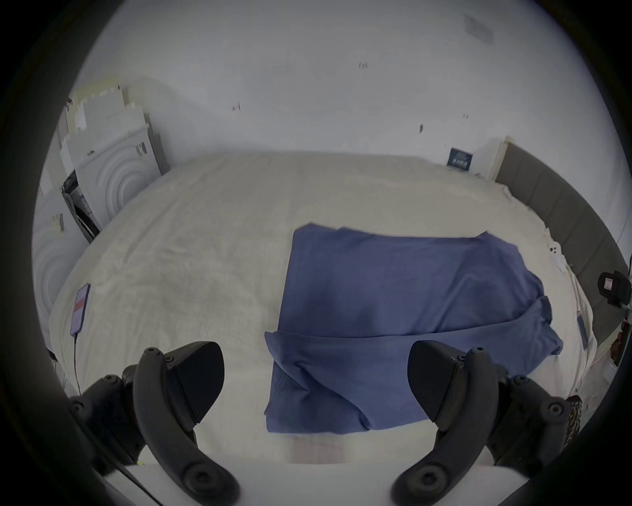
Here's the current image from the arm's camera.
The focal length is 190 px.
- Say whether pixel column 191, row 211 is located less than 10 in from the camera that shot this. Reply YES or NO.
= NO
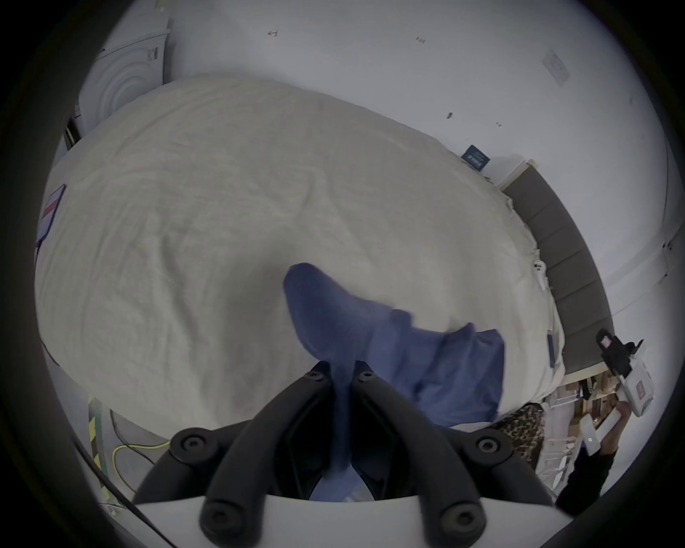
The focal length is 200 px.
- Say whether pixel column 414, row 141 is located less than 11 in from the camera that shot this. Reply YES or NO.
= NO
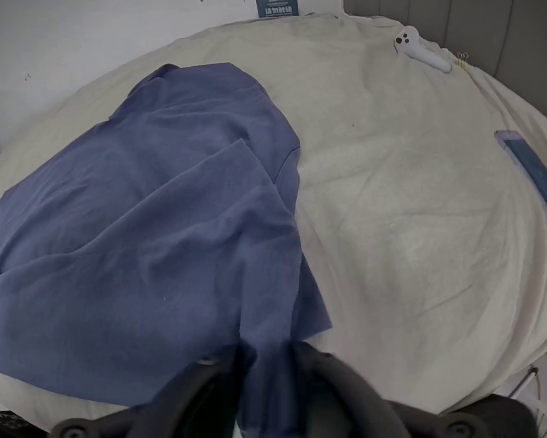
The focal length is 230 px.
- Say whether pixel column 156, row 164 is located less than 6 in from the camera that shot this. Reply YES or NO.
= NO
